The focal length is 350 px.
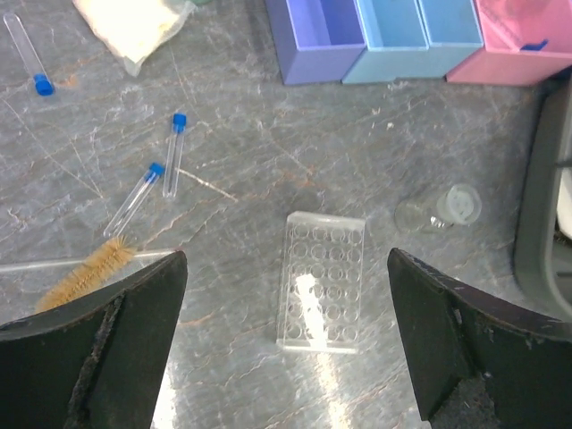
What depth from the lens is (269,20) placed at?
404mm

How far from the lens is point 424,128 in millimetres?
439

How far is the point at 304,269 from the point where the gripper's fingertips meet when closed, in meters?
0.222

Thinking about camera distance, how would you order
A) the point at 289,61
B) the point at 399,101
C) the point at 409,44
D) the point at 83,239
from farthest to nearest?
the point at 399,101 → the point at 409,44 → the point at 289,61 → the point at 83,239

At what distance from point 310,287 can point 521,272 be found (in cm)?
26.3

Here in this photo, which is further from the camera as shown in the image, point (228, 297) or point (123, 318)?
point (228, 297)

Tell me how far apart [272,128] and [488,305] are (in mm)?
330

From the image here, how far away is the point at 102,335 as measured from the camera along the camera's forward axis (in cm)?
8.3

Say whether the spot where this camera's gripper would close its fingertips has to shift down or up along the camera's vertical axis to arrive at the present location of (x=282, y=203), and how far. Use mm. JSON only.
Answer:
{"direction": "up", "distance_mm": 32}

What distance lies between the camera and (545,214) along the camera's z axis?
15.60 inches

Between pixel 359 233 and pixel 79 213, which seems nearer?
pixel 79 213

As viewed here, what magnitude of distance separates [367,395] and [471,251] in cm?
21.1

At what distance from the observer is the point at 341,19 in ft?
1.260

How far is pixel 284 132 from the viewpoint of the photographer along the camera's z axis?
39.1 cm

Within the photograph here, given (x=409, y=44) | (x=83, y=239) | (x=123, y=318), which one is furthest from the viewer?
(x=409, y=44)

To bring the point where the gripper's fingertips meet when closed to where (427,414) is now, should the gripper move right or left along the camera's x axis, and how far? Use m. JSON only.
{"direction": "right", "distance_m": 0.044}

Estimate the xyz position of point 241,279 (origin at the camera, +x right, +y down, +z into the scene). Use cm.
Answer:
(-5.0, 6.4, 35.4)

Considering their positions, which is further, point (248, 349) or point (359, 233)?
point (359, 233)

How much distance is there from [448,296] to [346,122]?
1.128 ft

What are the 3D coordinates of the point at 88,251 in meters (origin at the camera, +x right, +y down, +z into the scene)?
(-0.188, 0.033, 0.323)

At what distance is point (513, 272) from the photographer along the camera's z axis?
0.438 metres

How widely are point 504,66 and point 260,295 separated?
40.3 cm

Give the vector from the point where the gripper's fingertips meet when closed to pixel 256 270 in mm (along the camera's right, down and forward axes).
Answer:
(-33, 37, 210)

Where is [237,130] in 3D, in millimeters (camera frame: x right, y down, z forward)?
(-58, -91, 377)

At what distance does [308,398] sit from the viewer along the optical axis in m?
0.352

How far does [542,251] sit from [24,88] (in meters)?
0.559

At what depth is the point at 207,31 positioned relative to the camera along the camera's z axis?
38.7cm
